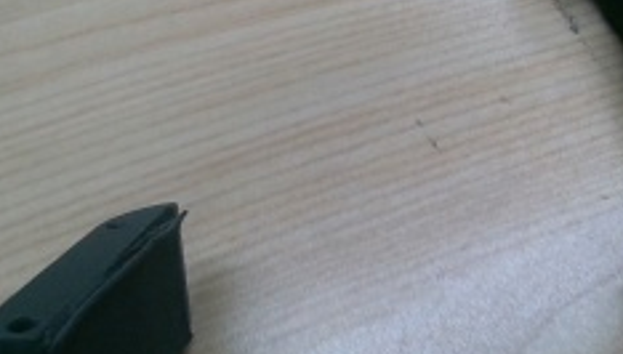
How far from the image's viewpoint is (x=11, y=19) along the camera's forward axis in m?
0.143

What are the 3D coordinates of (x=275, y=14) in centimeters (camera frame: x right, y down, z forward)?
(-0.8, -3.8, 13.7)

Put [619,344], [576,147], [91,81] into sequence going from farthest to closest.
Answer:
[91,81], [576,147], [619,344]

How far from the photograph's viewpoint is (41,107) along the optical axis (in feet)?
0.424

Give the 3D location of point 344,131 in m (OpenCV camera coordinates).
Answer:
(0.007, -0.009, 0.119)

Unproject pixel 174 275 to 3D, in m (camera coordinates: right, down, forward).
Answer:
(-0.019, 0.014, 0.084)

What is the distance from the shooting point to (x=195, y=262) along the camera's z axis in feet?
0.353

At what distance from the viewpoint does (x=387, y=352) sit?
96 mm

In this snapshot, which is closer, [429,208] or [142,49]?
[429,208]

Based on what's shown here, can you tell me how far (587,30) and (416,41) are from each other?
1.54 inches

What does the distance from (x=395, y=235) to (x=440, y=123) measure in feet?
0.089

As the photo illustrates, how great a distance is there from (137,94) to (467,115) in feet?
0.232

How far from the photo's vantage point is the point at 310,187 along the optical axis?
0.372ft

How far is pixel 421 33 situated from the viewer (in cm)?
13.1

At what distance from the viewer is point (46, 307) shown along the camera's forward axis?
0.064 metres

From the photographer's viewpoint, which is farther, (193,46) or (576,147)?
(193,46)

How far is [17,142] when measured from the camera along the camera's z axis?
0.125 m

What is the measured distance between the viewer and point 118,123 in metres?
0.125

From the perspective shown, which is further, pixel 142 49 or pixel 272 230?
pixel 142 49

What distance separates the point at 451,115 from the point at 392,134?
13 mm

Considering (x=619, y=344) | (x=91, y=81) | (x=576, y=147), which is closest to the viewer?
(x=619, y=344)

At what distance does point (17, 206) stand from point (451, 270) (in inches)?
3.32

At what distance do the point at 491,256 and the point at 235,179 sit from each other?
0.168ft
